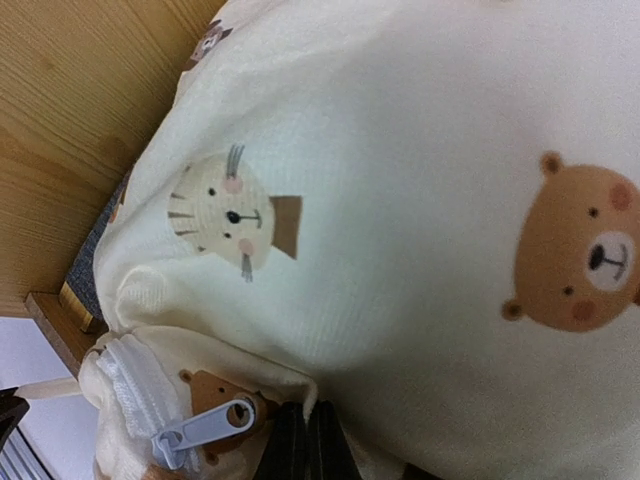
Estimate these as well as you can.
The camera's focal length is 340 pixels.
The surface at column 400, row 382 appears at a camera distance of 0.091 m.
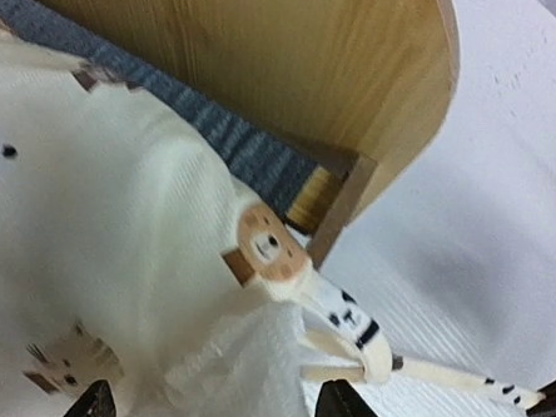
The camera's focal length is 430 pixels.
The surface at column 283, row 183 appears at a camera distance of 0.196 m.
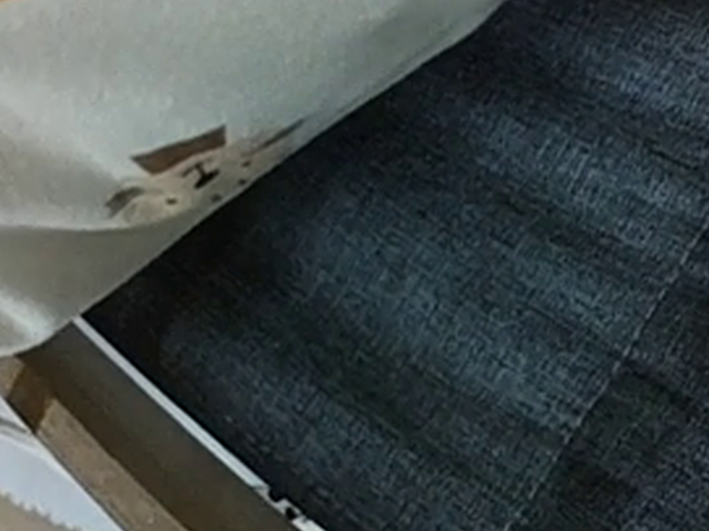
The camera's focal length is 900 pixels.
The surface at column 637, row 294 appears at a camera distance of 0.161 m.
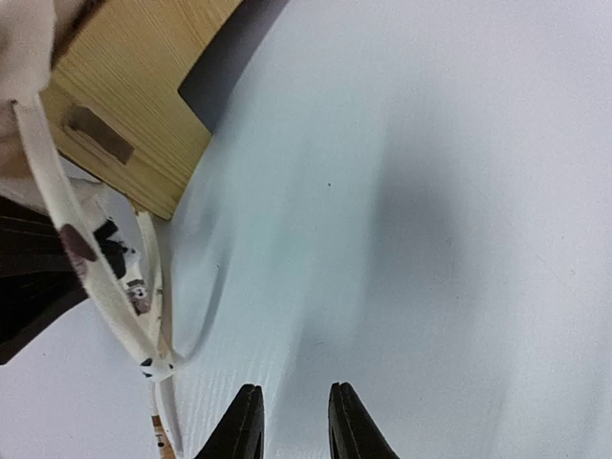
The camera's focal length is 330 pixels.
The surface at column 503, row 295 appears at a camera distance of 0.132 m.
